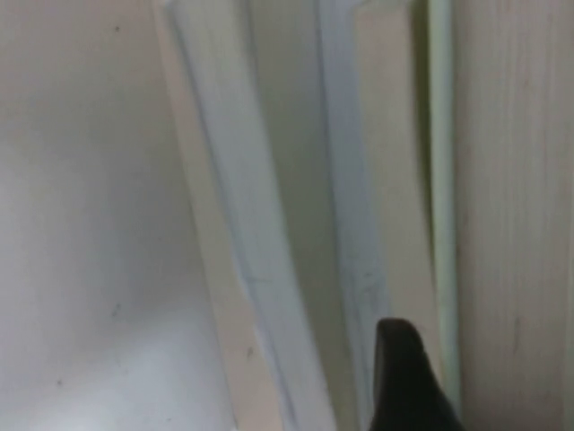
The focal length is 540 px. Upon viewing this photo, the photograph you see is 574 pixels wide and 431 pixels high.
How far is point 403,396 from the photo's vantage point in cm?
8.1

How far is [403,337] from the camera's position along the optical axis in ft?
0.331

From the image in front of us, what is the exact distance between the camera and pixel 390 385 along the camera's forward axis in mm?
84

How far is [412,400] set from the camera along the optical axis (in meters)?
0.080
